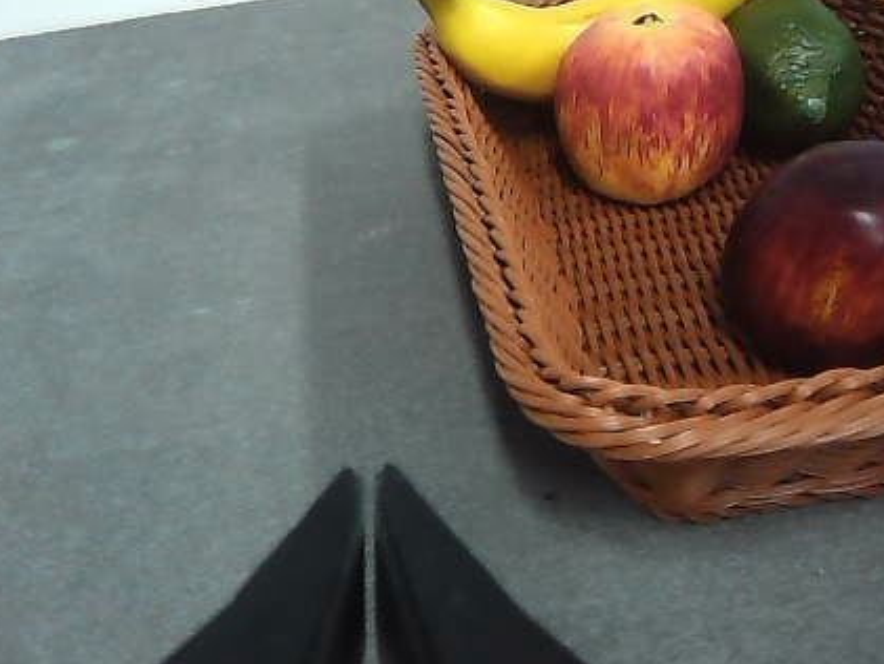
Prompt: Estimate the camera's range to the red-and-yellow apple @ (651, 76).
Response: 34.0cm.

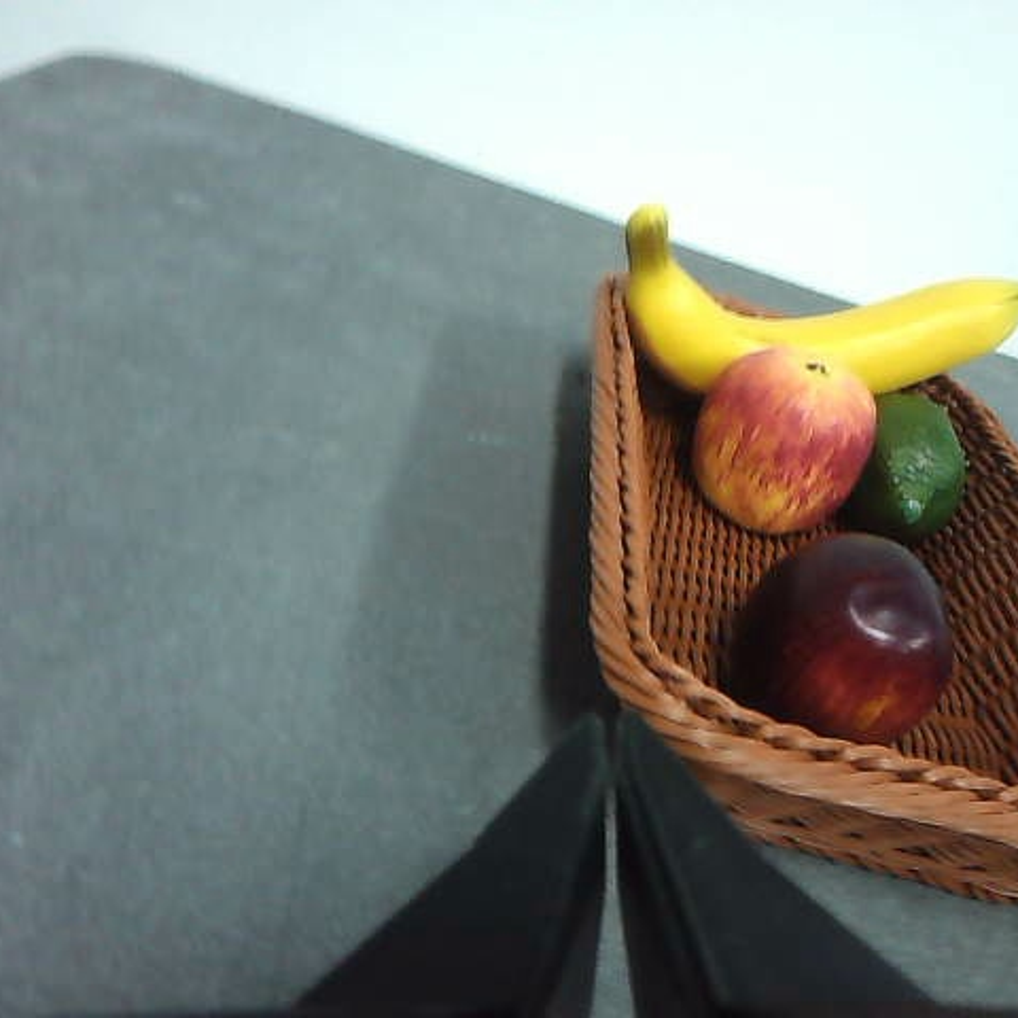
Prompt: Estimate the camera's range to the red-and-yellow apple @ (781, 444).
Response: 36.2cm.

